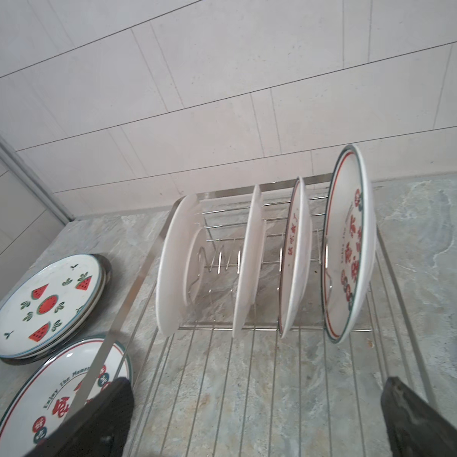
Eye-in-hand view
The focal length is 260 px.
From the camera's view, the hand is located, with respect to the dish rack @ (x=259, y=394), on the left.
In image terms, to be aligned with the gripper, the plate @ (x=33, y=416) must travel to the right.
